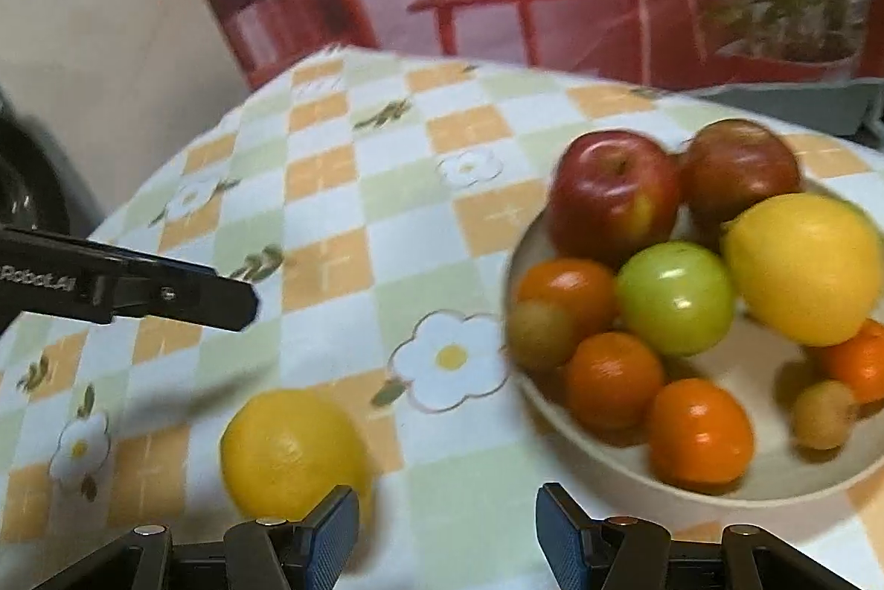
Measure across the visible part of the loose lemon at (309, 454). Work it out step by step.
True size: about 5.7 cm
Edges: (218, 451), (370, 457)
Size in the image = sqrt((370 - 218)^2 + (457 - 451)^2) = 152 px
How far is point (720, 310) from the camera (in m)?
0.190
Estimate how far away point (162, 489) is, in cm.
25.1
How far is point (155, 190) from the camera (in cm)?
44.8
